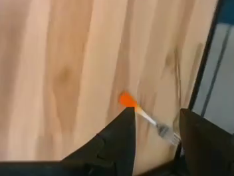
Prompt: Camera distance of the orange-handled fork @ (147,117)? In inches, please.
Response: 13.3 inches

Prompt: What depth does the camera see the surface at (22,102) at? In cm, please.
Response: 21.9 centimeters

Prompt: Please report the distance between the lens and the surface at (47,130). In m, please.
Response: 0.247 meters

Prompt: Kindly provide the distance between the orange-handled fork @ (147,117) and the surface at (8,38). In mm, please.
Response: 220 millimeters

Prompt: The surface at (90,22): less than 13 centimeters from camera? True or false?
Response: false

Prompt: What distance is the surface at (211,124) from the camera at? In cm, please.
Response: 8.2 centimeters

